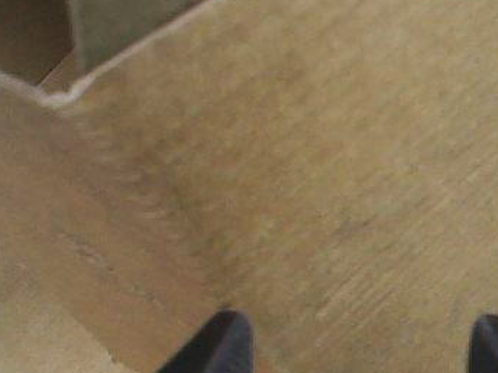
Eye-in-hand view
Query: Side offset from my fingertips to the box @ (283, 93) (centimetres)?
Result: 1.1 centimetres left
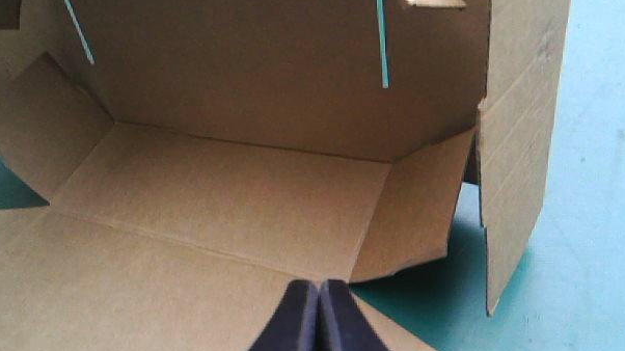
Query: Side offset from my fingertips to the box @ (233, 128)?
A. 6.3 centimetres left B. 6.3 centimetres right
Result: A
